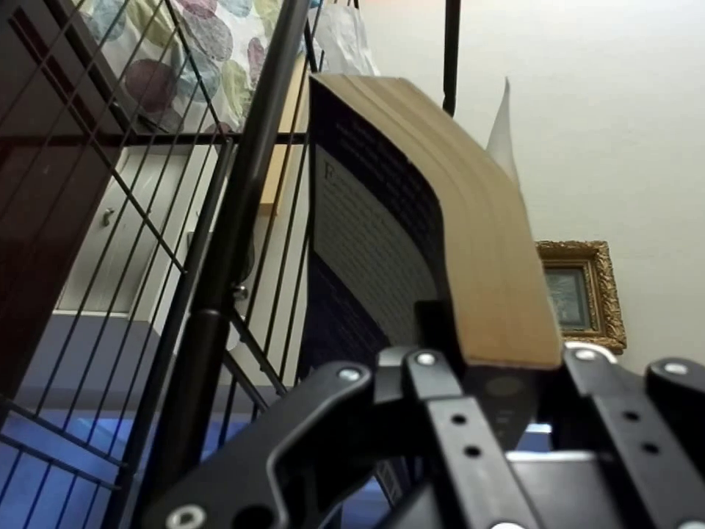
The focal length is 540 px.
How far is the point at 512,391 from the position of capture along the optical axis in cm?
12.5

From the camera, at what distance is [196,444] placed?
0.16m

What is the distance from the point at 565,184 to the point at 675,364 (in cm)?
154.0

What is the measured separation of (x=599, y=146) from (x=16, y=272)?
1548mm

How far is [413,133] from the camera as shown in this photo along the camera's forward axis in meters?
0.17

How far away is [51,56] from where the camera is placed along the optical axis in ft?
1.82

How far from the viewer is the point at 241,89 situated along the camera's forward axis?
1383 mm

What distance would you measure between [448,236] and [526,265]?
0.02 metres

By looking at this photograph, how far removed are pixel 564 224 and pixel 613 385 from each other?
145.3 centimetres

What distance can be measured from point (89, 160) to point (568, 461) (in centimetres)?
64.5

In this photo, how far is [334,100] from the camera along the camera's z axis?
183 millimetres

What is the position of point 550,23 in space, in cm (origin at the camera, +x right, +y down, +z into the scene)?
(72.7, -88.4, 195.0)

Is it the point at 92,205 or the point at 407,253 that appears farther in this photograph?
the point at 92,205

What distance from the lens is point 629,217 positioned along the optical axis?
4.711ft

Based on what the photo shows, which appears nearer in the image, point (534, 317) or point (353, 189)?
point (534, 317)

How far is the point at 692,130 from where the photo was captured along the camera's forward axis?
157.0 centimetres

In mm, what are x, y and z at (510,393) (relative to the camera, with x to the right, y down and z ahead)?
(37, 30, 125)

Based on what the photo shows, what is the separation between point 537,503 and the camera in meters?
0.08

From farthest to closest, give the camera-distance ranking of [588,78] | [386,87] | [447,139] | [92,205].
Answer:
[588,78], [92,205], [386,87], [447,139]

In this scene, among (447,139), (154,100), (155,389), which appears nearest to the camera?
(447,139)

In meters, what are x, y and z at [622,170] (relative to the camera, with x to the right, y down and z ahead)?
(0.784, -0.274, 1.529)

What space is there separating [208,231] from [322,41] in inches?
10.92

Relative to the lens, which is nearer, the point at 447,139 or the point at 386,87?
the point at 447,139
